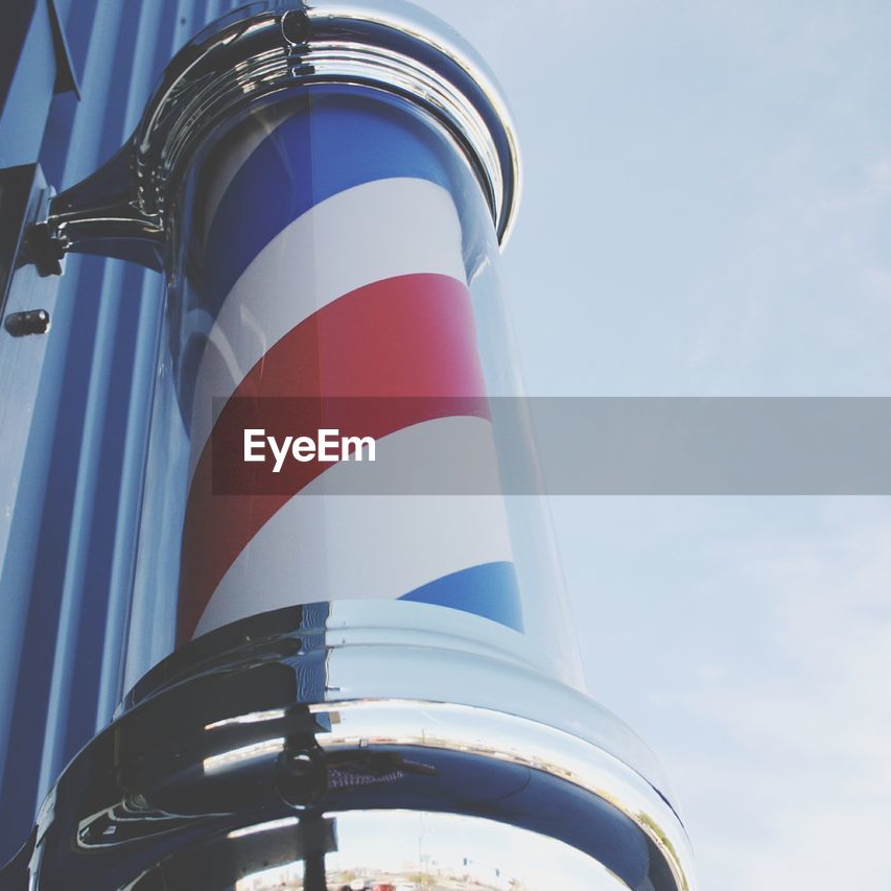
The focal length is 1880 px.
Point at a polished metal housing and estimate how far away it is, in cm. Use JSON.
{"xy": [356, 767], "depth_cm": 71.2}
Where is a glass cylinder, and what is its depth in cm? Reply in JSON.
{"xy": [335, 384], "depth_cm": 86.8}
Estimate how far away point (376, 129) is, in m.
1.016
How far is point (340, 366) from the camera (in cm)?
87.3
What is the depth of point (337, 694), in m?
0.721
